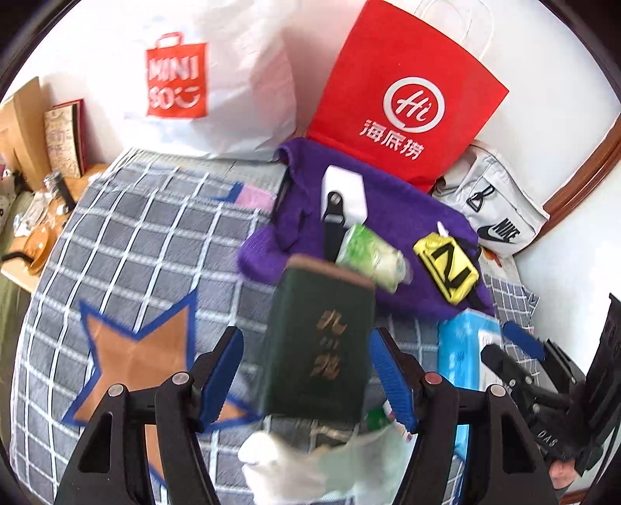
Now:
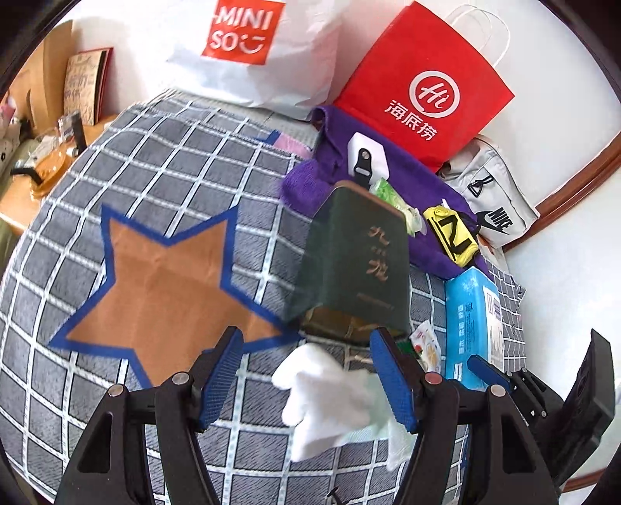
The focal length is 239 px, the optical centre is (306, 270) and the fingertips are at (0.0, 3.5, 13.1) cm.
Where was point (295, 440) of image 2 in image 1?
[259, 503]
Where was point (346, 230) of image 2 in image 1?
[291, 326]
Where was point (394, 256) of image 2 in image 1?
[353, 339]
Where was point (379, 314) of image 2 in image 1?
[327, 412]
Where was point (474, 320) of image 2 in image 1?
[465, 370]
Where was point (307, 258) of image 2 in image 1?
[265, 342]
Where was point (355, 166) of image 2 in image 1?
[324, 213]
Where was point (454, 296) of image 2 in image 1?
[447, 341]
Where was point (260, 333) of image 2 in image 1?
[226, 413]
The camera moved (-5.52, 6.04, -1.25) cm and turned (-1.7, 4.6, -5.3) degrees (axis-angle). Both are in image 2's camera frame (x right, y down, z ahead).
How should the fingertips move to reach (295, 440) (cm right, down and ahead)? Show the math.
In image 1: (259, 503)
Lens distortion: too large to triangulate
Depth by eye ≈ 12.6 cm
Right of the camera ≈ -0.7 cm
Down from the camera ≈ 11.0 cm
From the fingertips = (right, down, depth) - fingertips = (-0.7, 11.0, 12.6) - (0.0, 3.5, 13.1) = (-0.7, 7.5, -0.5) cm
Between the fingers? no
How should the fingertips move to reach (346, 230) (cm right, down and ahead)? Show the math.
In image 1: (291, 326)
Lens distortion: small
Corrected for the turn = (291, 326) rotated by (1.7, -4.6, 5.3) degrees = (267, 317)
Shift in y = 317 - 230 = 87 px
Pixels from centre = 317 - 270 = 47 px
Depth = (focal length * move down - pixels from centre * move ahead) / shift = (239 * 6.04 - 47 * (-1.25)) / 87 = (1443.56 - (-58.75)) / 87 = 1502.31 / 87 = 17.3 cm
Right of the camera = (x - centre x) * depth / focal length = (346 - 306) * 17.3 / 239 = 2.9 cm
Down from the camera = (y - centre y) * depth / focal length = (230 - 270) * 17.3 / 239 = -2.9 cm
From the fingertips = (right, down, depth) - fingertips = (2.9, -2.9, 17.3) - (0.0, 3.5, 13.1) = (2.9, -6.4, 4.2) cm
Between the fingers? no
